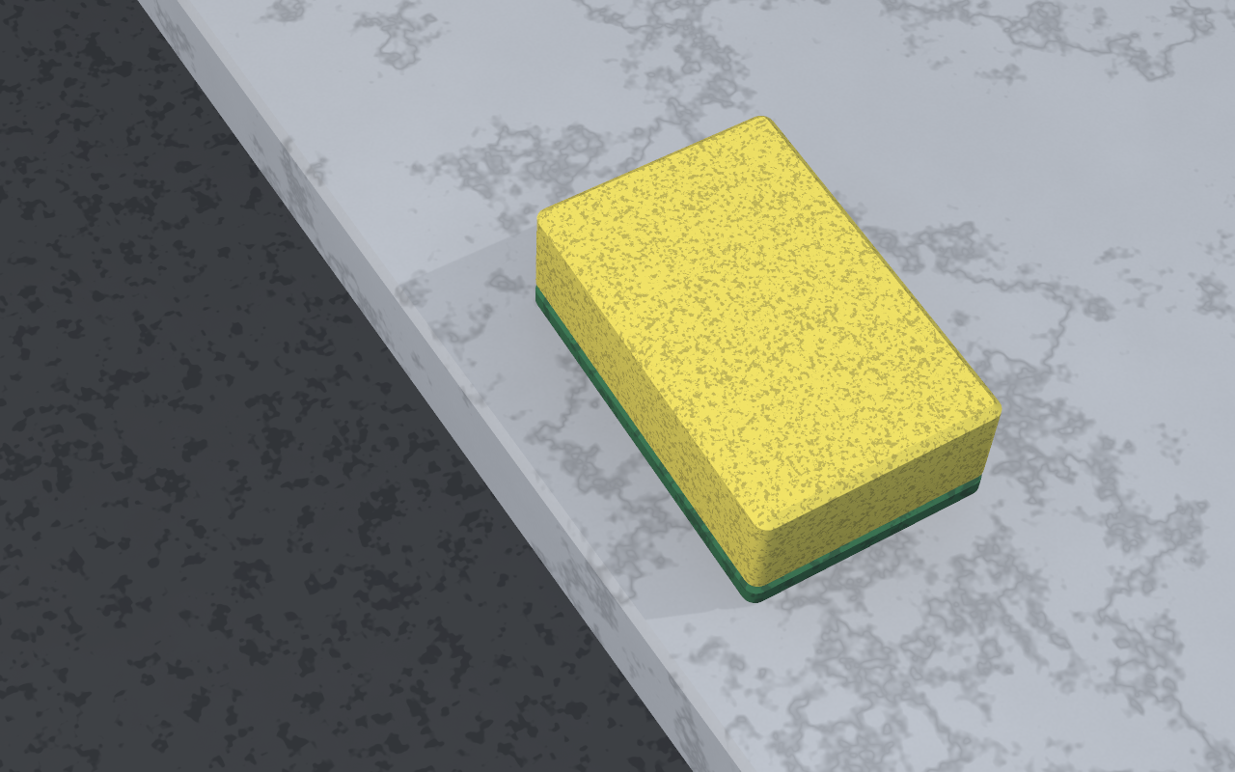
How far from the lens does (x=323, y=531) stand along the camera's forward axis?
1459 millimetres

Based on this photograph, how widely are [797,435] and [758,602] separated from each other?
39 mm

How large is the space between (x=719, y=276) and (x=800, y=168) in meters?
0.036

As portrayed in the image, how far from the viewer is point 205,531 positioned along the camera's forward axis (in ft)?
4.778

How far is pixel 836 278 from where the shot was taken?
52.9 cm

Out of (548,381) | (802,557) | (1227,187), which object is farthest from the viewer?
(1227,187)

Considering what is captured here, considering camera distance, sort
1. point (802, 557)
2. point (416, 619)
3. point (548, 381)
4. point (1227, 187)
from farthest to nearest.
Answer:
1. point (416, 619)
2. point (1227, 187)
3. point (548, 381)
4. point (802, 557)

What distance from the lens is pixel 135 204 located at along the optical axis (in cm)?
159.3

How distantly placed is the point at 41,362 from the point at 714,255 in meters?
1.058

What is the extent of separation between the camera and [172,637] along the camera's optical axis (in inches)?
55.72

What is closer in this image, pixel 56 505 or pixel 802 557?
pixel 802 557

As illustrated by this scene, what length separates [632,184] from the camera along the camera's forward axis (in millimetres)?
542

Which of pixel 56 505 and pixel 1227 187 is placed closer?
pixel 1227 187

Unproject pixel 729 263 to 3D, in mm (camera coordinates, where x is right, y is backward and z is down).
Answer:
(24, -530, -26)

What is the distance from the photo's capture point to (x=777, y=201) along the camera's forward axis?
1.774 feet

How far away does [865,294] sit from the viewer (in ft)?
1.729

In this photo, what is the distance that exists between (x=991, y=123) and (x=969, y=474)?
4.36 inches

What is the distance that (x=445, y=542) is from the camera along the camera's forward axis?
1458 millimetres

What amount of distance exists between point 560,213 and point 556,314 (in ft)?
0.092

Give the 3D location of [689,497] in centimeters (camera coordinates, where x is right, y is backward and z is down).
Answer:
(1.5, -52.4, 2.4)

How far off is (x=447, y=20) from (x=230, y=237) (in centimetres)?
99.1

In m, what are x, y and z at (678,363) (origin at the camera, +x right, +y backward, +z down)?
(0.013, -0.515, -0.005)
